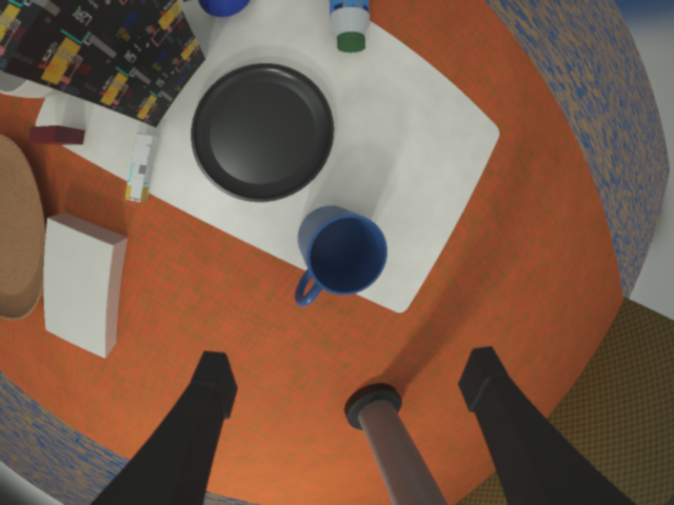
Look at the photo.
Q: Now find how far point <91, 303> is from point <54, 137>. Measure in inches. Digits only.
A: 7
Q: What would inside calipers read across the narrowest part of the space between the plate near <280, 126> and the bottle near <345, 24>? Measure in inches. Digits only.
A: 2
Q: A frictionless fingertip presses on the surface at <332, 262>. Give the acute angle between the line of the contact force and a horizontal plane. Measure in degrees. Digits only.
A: 89
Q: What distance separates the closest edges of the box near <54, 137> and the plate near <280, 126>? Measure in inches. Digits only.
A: 6
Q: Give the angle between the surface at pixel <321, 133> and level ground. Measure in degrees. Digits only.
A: 25
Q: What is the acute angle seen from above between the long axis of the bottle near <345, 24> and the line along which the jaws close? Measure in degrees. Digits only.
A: 88
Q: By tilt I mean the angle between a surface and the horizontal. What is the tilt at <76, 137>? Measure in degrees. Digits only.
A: 90
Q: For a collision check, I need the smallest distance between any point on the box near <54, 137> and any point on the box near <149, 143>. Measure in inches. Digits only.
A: 3
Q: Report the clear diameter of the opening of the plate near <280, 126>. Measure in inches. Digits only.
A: 5
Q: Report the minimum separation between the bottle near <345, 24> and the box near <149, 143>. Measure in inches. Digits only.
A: 8
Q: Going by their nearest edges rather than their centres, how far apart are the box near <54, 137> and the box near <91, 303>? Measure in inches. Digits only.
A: 3
